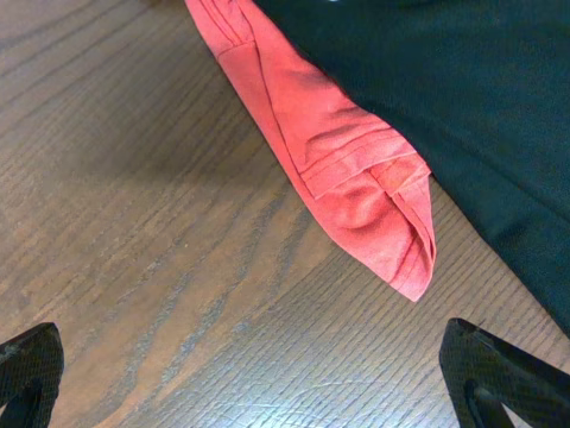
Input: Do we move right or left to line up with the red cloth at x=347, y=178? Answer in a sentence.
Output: The side of the gripper that the red cloth at x=347, y=178 is on is the right.
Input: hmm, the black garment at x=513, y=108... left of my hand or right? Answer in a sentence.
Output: To line up with the black garment at x=513, y=108, the gripper must shift right.
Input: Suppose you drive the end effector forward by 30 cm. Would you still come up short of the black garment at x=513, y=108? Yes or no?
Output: No
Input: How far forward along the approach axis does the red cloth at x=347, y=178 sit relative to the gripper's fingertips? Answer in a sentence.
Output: The axial distance from the jaws to the red cloth at x=347, y=178 is 13.1 cm.
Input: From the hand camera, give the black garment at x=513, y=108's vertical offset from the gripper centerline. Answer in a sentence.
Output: The TCP, moving up or down in the tool frame to center on the black garment at x=513, y=108, needs to go 3.3 cm up.
